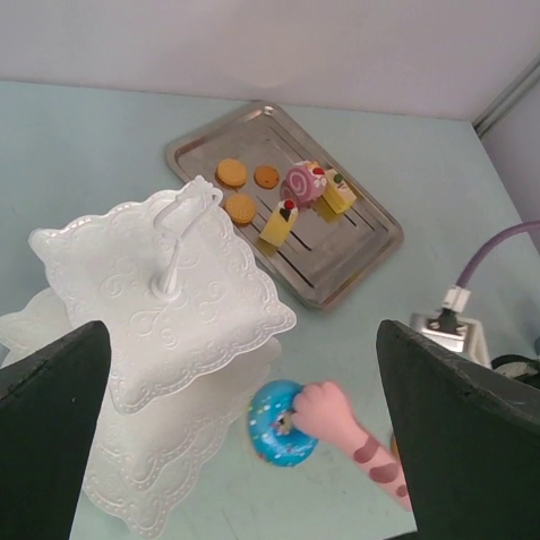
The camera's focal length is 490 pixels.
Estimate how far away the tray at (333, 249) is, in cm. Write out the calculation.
Physical size ≈ 35.3 cm
Edge pixels: (212, 122), (363, 278)
Size in pixels = √((363 - 212)² + (278 - 122)²) = 217 px
Distance from the camera = focal length · physical size / size in pixels = 490 · 35.3 / 217 = 79.7 cm
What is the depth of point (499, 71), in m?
0.930
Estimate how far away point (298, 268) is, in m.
0.725
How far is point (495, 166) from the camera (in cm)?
104.9
